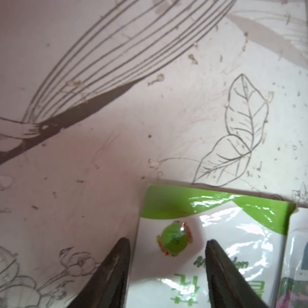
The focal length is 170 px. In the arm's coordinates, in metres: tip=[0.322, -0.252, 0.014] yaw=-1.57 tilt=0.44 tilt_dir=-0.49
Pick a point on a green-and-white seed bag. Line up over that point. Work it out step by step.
Green-and-white seed bag: pixel (213, 229)
Going straight down, the gripper lands at: (168, 245)
Offset right in the picture ≈ 0.027 m
Offset up in the picture ≈ 0.006 m
Picture right, in the arm's axes = (cos(yaw), sin(yaw)) = (cos(-1.57), sin(-1.57)) = (0.001, -1.000)
Picture up, in the arm's axes = (-sin(yaw), cos(yaw)) = (1.000, 0.001)
Move = offset right × picture right + offset up × picture up = 0.027 × (0.001, -1.000) + 0.006 × (1.000, 0.001) = (0.006, -0.027) m
New position = tip + move = (0.322, -0.252) + (0.006, -0.027) = (0.328, -0.279) m
Length of the move = √(0.006² + (-0.027)²) = 0.028 m
Lined up to begin with (within 0.02 m)? 0.028 ≥ 0.02, so no
